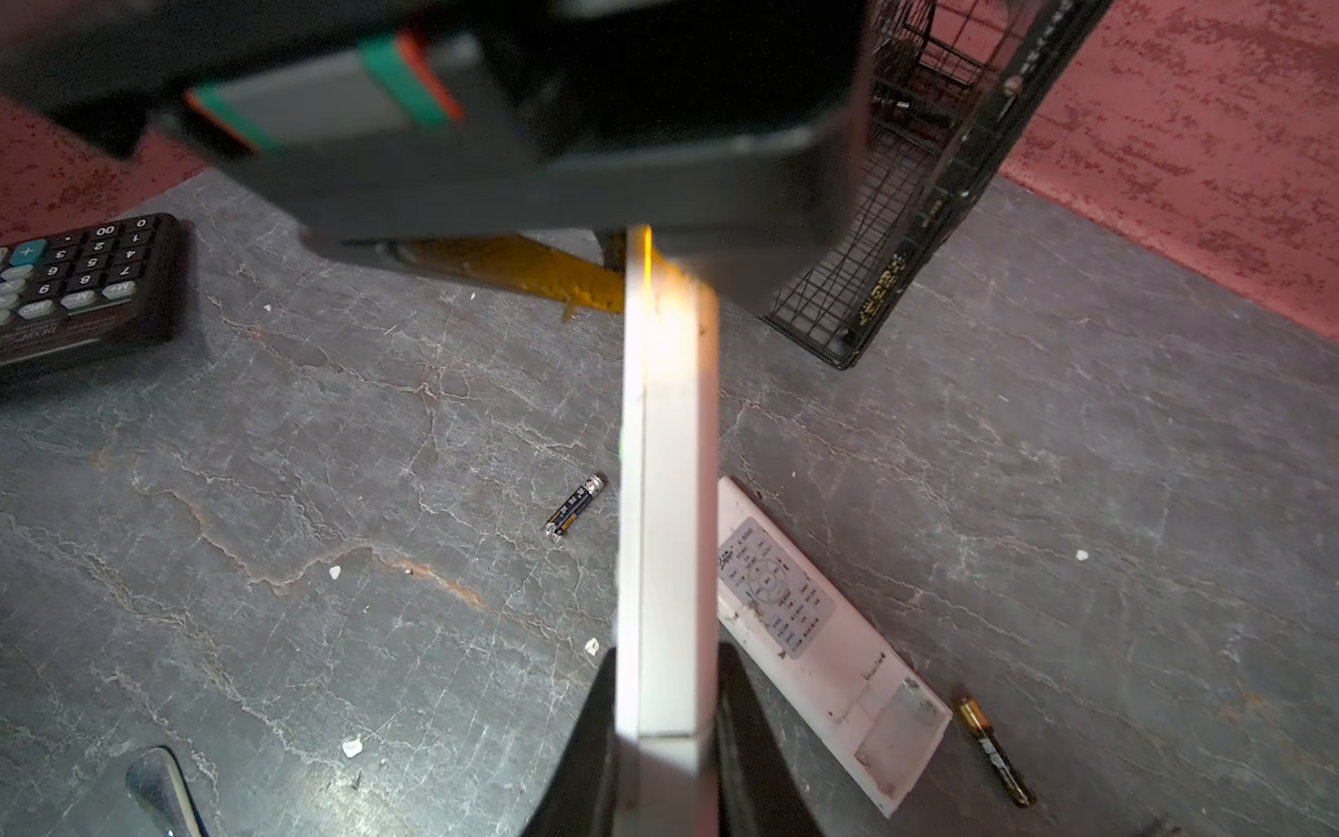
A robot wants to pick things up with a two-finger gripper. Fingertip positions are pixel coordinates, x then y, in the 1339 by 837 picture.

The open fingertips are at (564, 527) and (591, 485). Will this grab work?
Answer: No

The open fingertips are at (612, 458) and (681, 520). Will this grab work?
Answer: No

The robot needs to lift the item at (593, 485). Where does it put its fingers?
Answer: [[555, 491], [593, 529]]

